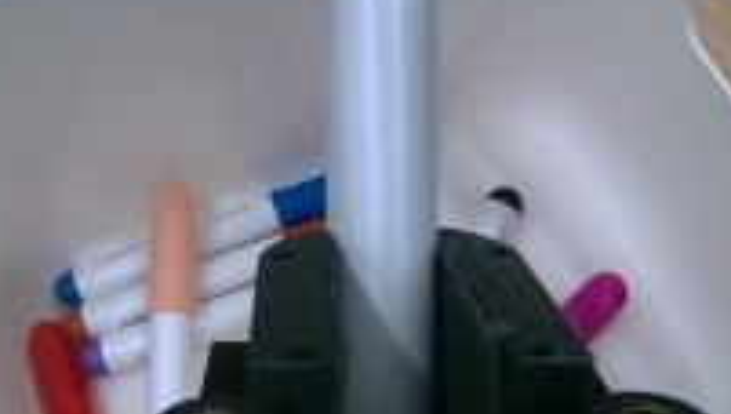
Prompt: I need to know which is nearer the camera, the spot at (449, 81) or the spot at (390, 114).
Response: The spot at (390, 114).

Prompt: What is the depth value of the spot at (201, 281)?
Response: ~28.7 centimetres.

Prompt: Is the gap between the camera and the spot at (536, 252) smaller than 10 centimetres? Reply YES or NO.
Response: NO.

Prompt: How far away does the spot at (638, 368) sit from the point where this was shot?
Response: ~28.1 centimetres.

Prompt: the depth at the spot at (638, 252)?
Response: ~29.0 centimetres.

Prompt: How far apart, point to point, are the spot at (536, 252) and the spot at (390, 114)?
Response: ~21.8 centimetres.

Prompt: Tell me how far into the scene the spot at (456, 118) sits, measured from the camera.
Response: ~31.8 centimetres.

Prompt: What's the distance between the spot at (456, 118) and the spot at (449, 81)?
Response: ~1.7 centimetres.

